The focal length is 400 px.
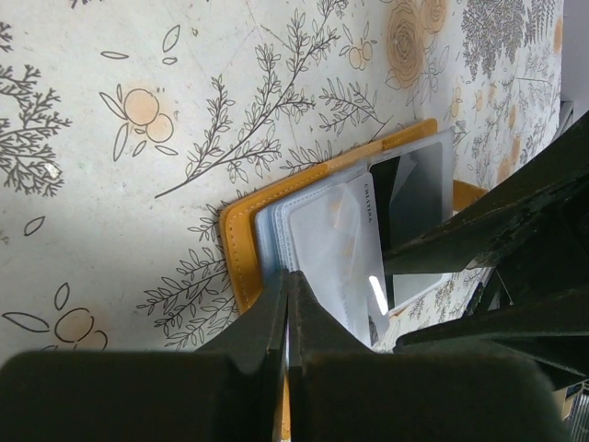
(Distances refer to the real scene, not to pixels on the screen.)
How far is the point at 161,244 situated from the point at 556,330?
14.4 centimetres

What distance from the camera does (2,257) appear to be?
0.292 ft

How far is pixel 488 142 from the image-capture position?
0.324 m

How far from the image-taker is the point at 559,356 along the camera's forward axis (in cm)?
16.6

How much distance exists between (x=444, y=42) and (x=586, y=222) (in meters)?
0.133

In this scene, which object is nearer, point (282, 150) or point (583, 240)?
point (282, 150)

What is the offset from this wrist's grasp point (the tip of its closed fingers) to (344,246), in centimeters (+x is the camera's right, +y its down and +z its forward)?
(2.4, -0.9, 2.2)

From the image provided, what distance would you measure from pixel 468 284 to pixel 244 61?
28.6 centimetres

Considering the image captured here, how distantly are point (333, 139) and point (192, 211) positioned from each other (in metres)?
0.076

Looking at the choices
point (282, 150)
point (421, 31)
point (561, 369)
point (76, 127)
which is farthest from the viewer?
point (421, 31)

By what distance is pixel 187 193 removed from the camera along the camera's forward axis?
12.3cm

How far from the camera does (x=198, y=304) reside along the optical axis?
0.431 feet

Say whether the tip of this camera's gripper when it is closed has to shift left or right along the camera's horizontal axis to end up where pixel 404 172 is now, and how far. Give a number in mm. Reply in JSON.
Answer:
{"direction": "right", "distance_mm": 58}

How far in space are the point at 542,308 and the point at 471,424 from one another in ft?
0.481

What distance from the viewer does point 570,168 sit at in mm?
164

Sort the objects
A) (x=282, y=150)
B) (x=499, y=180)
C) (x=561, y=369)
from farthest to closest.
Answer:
(x=499, y=180), (x=561, y=369), (x=282, y=150)

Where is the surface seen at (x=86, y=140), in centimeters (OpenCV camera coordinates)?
(-5.2, -2.0, 9.9)

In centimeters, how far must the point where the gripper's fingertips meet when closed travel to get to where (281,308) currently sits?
4.7

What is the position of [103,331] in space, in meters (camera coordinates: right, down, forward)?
(-0.053, 0.031, 0.109)

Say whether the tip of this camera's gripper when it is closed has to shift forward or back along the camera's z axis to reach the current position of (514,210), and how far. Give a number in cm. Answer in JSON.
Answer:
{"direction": "forward", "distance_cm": 2.7}

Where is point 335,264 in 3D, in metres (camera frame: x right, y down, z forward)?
(0.017, 0.019, 0.168)

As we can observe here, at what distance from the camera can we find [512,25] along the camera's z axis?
1.076 feet

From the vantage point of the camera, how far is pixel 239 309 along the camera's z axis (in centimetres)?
14.4

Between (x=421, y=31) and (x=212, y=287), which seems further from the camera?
(x=421, y=31)

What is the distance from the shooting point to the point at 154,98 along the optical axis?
0.110 m

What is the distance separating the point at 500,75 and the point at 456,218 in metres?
0.203

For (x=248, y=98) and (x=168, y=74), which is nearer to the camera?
(x=168, y=74)
